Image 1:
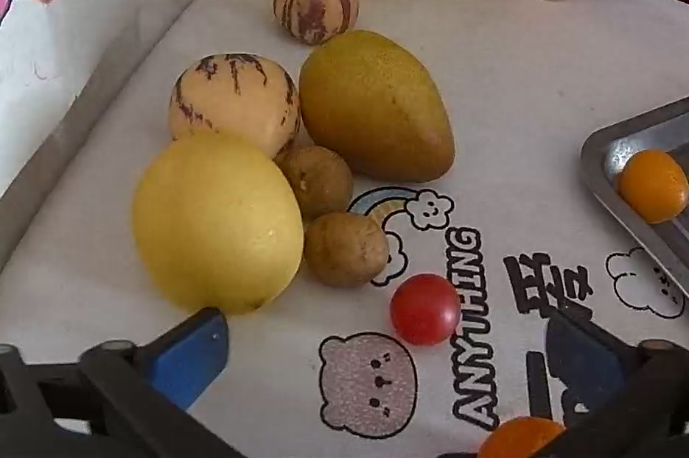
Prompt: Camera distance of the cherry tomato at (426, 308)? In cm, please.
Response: 17.2 centimetres, roughly.

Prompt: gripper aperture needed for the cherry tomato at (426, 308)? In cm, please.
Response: That'd be about 2.4 centimetres.

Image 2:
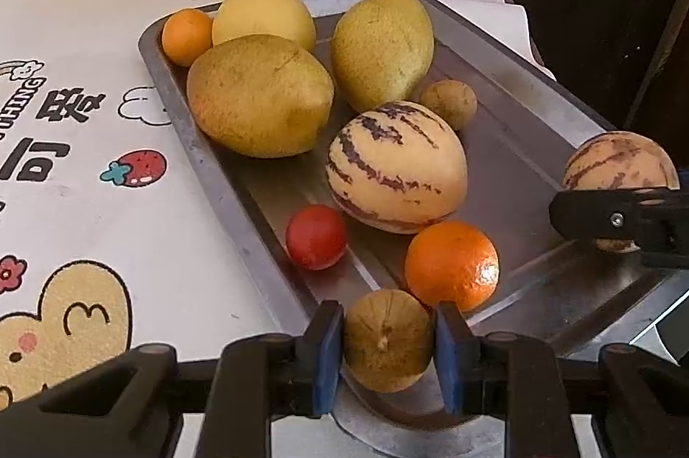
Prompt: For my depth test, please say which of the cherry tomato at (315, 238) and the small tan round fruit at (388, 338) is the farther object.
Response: The cherry tomato is more distant.

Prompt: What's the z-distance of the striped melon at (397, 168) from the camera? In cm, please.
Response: 19.4 centimetres from the camera.

